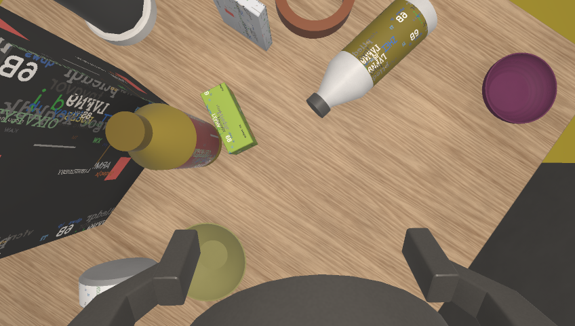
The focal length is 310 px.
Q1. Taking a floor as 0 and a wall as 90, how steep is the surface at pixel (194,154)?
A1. 90 degrees.

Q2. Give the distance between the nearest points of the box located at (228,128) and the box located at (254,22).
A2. 6.9 cm.

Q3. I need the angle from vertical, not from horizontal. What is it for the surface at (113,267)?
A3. 0 degrees.

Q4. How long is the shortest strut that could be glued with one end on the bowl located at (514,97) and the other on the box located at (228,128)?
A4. 29.1 cm.

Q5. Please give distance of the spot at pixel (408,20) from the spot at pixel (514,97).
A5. 18.4 cm.

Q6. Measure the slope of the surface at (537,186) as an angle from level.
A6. 90 degrees.

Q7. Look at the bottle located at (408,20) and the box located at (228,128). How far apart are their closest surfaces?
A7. 7.9 cm.

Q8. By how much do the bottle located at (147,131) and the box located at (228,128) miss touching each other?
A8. 0.8 cm.

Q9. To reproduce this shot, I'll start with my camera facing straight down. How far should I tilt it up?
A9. 1 degree.

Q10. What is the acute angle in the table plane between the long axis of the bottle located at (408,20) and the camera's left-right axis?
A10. 43 degrees.

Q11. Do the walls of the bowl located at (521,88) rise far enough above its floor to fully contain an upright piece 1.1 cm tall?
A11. Yes.

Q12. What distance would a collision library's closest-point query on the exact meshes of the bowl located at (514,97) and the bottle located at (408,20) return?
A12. 8.6 cm.

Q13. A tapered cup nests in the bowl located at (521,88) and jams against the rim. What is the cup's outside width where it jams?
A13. 8.4 cm.

